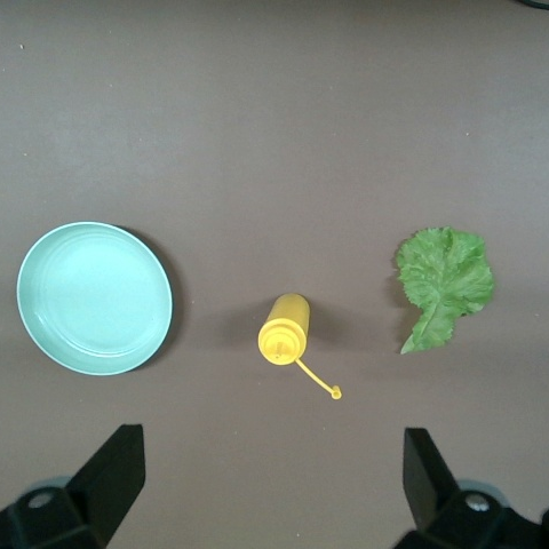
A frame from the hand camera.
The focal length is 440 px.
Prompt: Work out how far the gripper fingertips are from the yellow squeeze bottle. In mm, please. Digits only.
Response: 261

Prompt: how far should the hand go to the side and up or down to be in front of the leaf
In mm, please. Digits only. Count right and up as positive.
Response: [+189, +9]

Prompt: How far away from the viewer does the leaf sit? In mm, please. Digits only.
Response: 550

